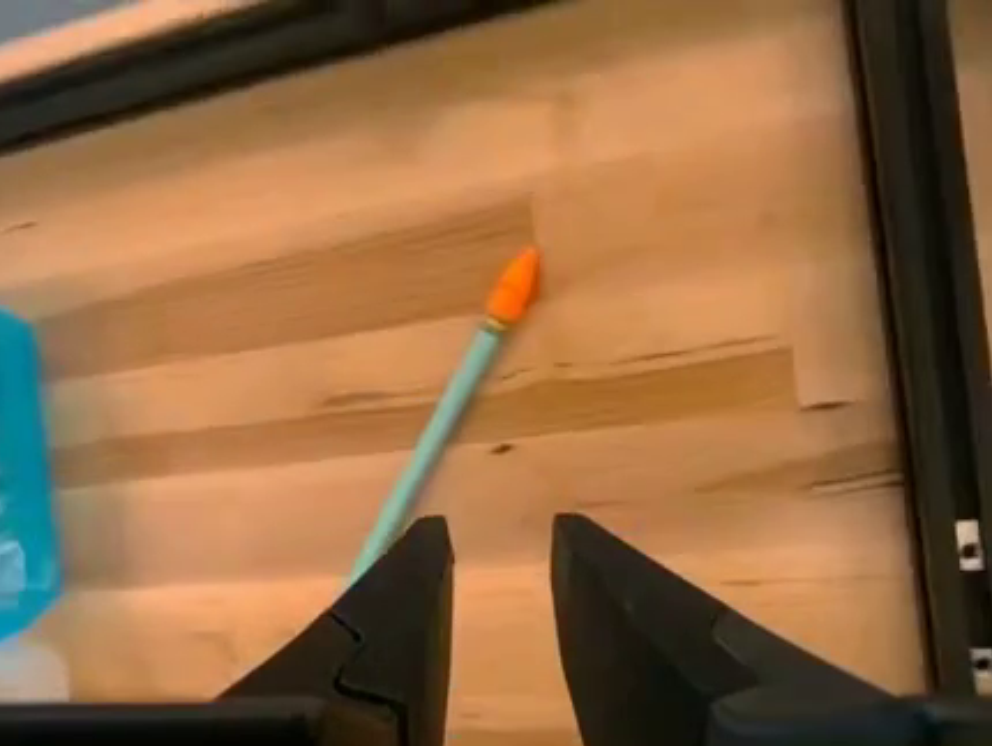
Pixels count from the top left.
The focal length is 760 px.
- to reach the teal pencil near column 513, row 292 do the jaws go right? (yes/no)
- yes
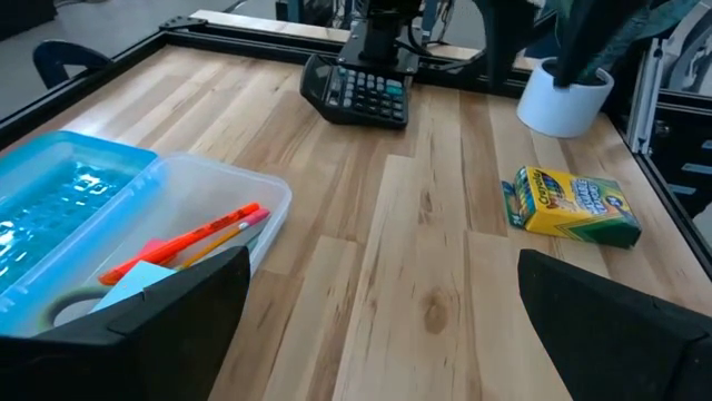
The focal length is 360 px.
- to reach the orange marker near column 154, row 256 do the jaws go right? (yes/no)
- no
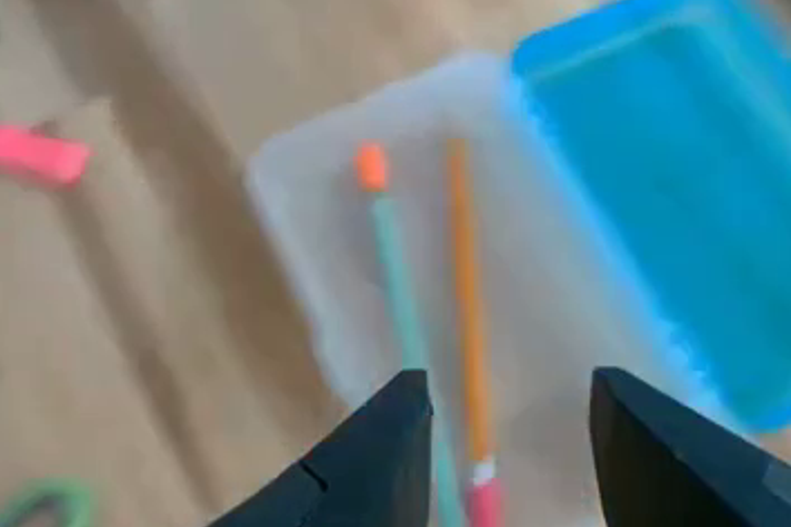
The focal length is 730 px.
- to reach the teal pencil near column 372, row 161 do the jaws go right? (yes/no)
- no
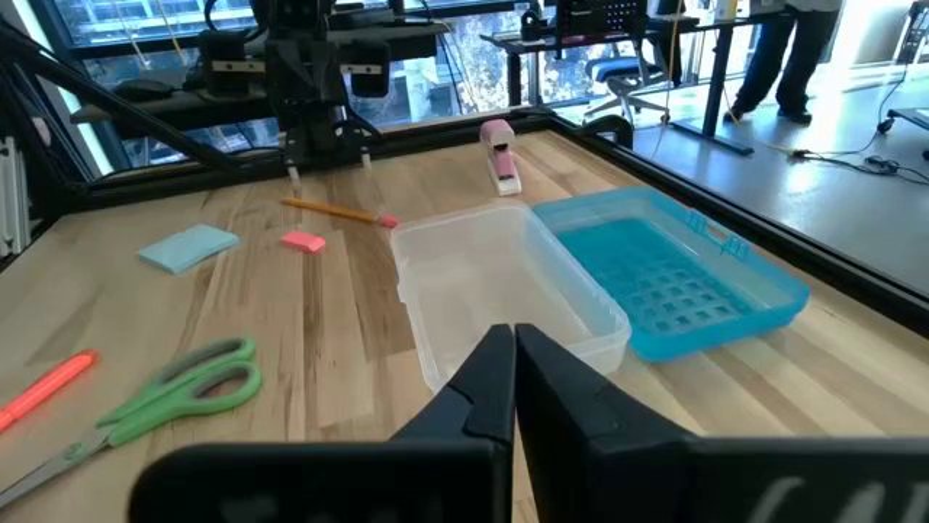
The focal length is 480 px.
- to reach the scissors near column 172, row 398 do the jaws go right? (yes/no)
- no
